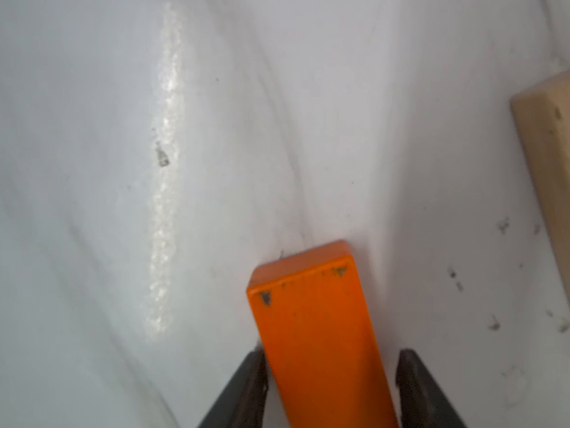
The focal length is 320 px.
Looking at the spot at <404, 413> and the marble table seen at <78, 162>, the camera sits closer to the spot at <404, 413>.
The orange block seen at <318, 336> is at a depth of 3.2 inches.
Looking through the camera, the spot at <69, 101> is about 3.5 inches away.
From the lens, the spot at <399, 38> is about 3.2 inches away.
